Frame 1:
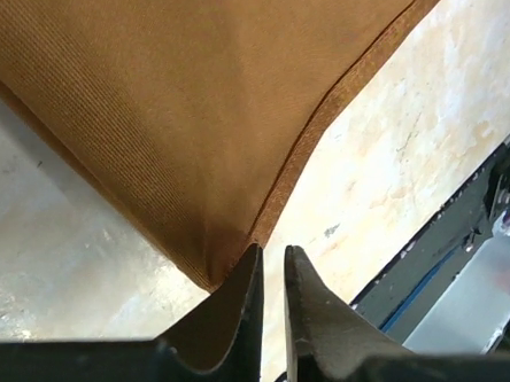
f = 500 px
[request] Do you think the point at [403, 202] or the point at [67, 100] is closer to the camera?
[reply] The point at [67, 100]
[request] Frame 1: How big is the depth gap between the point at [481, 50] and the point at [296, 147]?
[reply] 10.3 centimetres
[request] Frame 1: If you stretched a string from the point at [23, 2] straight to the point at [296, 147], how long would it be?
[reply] 10.4 centimetres
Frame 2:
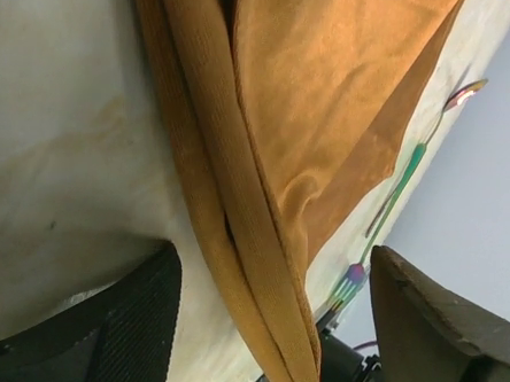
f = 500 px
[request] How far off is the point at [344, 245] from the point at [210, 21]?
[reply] 38.5 centimetres
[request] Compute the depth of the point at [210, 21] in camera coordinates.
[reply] 9.4 centimetres
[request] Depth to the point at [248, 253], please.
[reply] 13.6 centimetres
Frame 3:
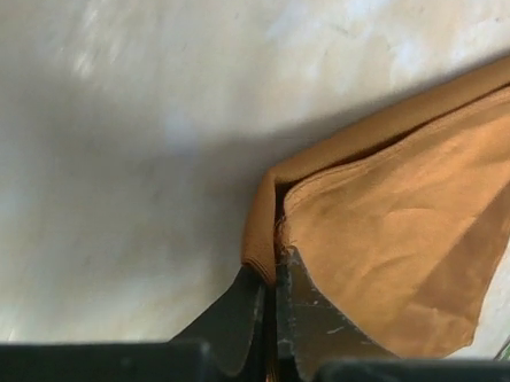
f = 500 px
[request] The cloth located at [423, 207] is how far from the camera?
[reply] 21.2 centimetres
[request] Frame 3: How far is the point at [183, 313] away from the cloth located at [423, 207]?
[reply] 11.3 centimetres
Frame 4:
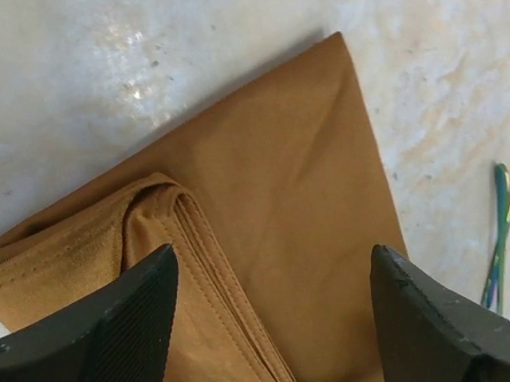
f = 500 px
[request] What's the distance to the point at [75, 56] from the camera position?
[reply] 16.5 centimetres
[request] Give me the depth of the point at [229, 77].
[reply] 19.7 centimetres
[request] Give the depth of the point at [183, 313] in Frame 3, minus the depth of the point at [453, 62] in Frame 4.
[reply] -10.3 centimetres
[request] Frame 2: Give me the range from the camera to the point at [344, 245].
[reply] 45.8 centimetres
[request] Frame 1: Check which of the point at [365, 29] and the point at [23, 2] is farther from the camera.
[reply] The point at [365, 29]
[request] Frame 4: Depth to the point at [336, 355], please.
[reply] 28.0 centimetres
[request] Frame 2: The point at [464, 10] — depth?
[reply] 33.2 centimetres
